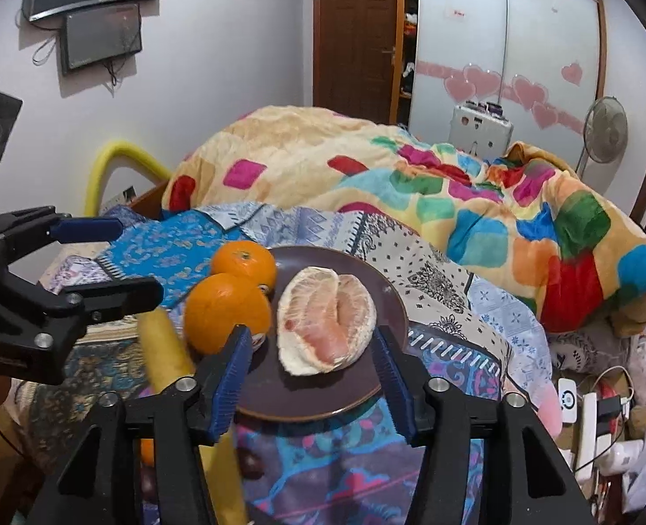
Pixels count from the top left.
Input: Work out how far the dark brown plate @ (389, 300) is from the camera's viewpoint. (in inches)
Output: Around 10 in.
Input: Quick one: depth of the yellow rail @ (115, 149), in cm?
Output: 90 cm or so.
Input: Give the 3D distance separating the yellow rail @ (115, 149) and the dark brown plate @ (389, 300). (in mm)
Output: About 1319 mm apart.
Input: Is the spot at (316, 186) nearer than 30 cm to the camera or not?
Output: no
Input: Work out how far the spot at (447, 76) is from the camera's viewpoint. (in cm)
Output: I'd say 139 cm.
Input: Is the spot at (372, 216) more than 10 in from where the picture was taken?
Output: yes
